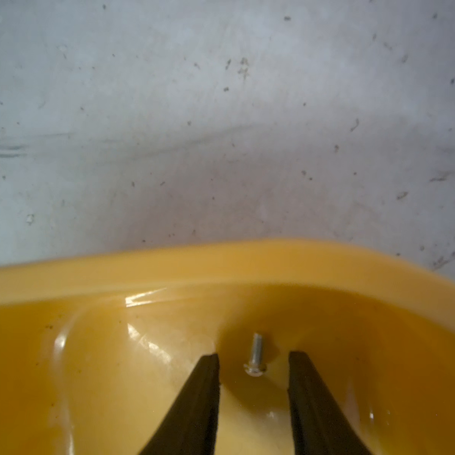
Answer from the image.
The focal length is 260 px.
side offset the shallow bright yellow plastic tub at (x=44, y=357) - 9 cm to the left.
